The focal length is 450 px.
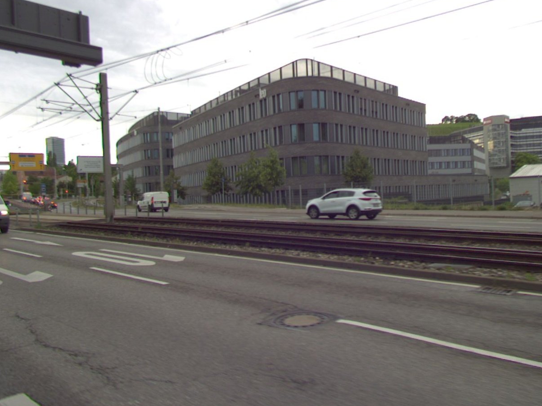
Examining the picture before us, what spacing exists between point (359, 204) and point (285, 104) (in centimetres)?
3036

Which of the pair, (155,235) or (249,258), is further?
(155,235)

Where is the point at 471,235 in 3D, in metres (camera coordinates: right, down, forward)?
(5.66, 0.89, 12.38)

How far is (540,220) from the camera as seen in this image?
64.3 ft

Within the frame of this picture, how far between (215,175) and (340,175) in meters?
16.0

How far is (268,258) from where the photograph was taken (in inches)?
412

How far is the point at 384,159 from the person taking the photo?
59046mm

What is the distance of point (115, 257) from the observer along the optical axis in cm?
1149

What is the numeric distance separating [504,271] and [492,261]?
1030mm

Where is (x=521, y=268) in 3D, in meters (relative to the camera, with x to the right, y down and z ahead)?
(4.44, 1.13, 7.77)

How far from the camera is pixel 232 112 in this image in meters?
60.4

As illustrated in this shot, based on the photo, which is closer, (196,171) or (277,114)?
(277,114)

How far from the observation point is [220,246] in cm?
1273

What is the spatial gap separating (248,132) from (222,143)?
315 inches

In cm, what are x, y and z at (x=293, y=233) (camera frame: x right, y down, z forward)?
(83, 105, 1590)

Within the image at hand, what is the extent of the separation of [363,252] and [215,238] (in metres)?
5.49

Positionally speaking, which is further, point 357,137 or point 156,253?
point 357,137

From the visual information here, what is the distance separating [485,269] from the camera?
7461mm

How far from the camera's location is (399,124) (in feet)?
205

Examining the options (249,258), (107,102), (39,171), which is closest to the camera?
(249,258)

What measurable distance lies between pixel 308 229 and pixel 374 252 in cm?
631

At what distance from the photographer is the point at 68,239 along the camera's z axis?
17.2m

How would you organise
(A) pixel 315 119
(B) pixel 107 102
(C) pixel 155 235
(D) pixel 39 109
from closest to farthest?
(C) pixel 155 235 → (D) pixel 39 109 → (B) pixel 107 102 → (A) pixel 315 119
